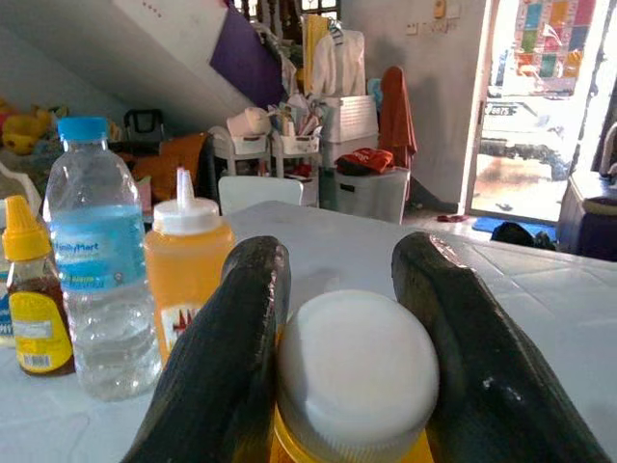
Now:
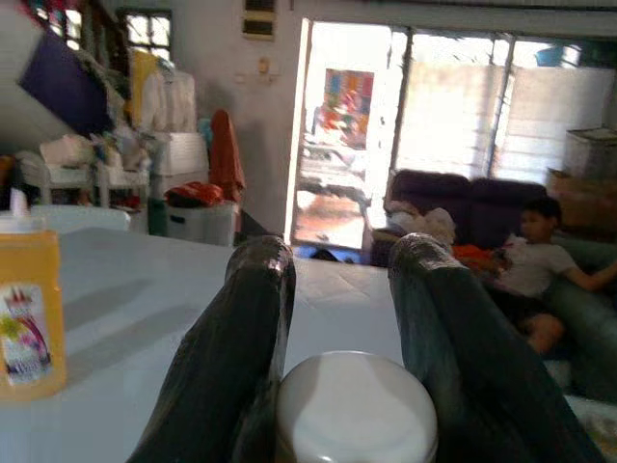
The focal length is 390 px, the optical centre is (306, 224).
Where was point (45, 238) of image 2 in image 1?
[216, 241]
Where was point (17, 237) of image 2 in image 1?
[182, 240]
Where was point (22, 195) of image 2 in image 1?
[188, 180]
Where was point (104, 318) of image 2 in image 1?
hidden
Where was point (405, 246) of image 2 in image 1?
on the gripper
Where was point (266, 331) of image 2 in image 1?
on the gripper
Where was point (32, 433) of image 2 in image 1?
out of view
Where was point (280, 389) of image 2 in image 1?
on the gripper
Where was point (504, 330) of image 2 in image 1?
on the gripper
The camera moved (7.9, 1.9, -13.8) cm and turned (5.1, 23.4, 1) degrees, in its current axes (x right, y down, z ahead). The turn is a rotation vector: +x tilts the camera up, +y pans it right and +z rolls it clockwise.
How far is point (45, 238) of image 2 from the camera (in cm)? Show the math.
Same point in image 1: (216, 241)
Lens distortion: small
With the camera's turn undone = (216, 241) rotated by (-5.1, -23.4, -1) degrees = (17, 287)
Parallax in y = 287 − 238 = 49 px
Pixels from centre = 287 − 224 = 63 px
Depth = (focal length × move down − pixels from centre × move ahead) ÷ parallax = (390 × 1.9 − 63 × (-13.8)) ÷ 49 = (741 − (-869.4)) ÷ 49 = 1610.4 ÷ 49 = 32.9 cm
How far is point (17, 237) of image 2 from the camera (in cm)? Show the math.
Same point in image 1: (182, 240)
Lens distortion: small
With the camera's turn undone = (182, 240) rotated by (-5.1, -23.4, -1) degrees = (-35, 289)
Parallax in x = -35 − 17 = -52 px
Pixels from centre = -35 − 306 = -341 px
Depth = (focal length × move right − pixels from centre × move ahead) ÷ parallax = (390 × 7.9 − (-341) × (-13.8)) ÷ (-52) = (3081 − 4705.8) ÷ (-52) = -1624.8 ÷ (-52) = 31.2 cm
